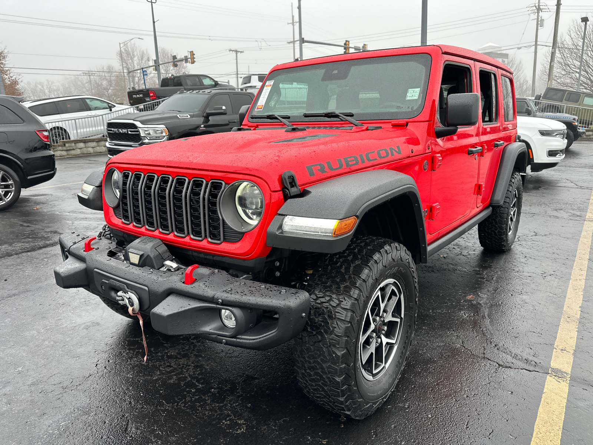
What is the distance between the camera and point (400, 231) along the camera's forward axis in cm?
279

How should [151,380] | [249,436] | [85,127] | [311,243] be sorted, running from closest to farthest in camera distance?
[311,243] < [249,436] < [151,380] < [85,127]

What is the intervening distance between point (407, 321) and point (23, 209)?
283 inches

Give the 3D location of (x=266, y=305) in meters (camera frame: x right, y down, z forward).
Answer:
(-0.13, 0.35, 1.87)

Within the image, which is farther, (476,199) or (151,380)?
(476,199)

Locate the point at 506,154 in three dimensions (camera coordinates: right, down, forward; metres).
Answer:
(2.10, -0.68, 4.36)

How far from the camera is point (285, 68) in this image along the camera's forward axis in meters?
3.85

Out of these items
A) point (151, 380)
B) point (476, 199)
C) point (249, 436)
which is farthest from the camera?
point (476, 199)

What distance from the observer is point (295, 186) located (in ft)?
6.88

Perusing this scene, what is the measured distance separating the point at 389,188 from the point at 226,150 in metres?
0.90

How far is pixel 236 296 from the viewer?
190cm

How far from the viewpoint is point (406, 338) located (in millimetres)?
2643

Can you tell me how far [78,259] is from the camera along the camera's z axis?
2.54 metres

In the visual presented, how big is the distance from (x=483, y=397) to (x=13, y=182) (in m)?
7.68

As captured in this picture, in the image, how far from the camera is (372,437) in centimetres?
222

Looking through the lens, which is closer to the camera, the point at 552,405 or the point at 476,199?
the point at 552,405

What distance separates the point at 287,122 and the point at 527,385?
239 centimetres

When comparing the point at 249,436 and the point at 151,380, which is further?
the point at 151,380

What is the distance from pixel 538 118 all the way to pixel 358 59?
795 centimetres

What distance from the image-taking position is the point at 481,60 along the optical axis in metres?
3.85

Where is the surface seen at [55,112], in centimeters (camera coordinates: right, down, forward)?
(-830, -376, 1495)

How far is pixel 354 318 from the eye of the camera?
2.06 metres

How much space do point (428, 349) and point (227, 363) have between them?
4.54 feet
